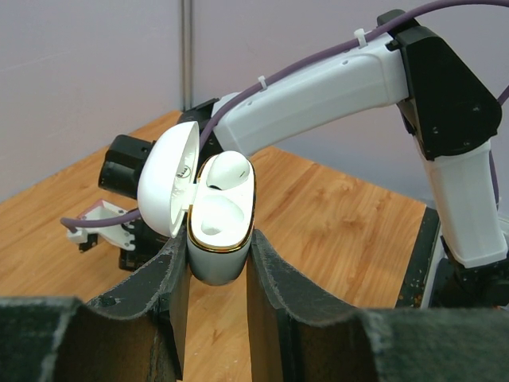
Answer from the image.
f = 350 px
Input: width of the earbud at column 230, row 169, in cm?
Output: 1.4 cm
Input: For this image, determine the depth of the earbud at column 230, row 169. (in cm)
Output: 13.0 cm
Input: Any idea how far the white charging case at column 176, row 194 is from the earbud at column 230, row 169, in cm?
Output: 2.7 cm
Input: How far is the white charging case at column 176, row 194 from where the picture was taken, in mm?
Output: 113 mm
